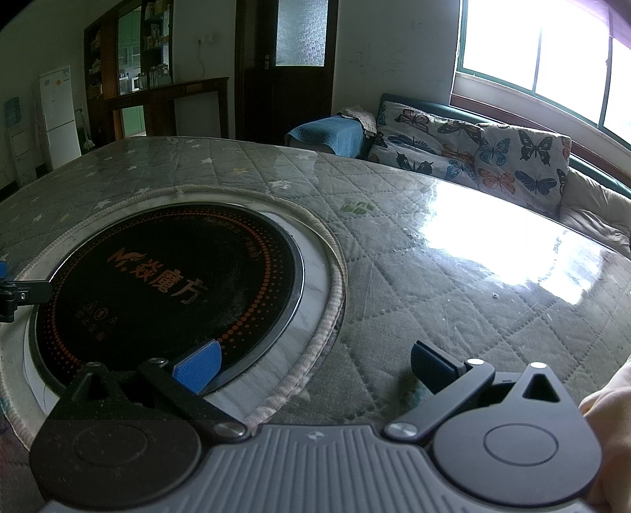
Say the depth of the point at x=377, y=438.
approx. 6 centimeters
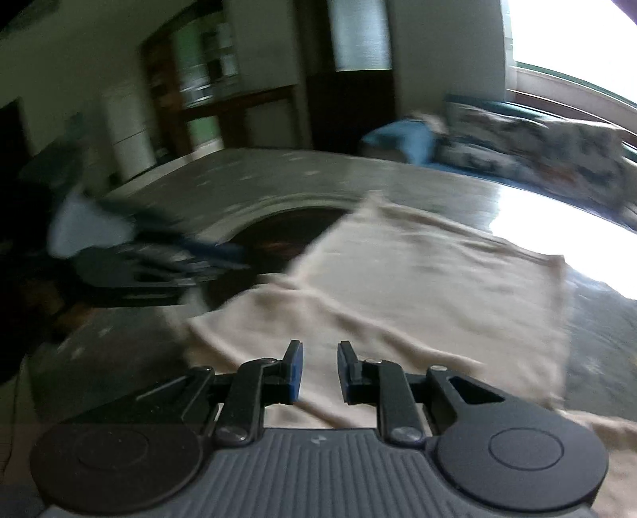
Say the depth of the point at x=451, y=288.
approx. 26 centimeters
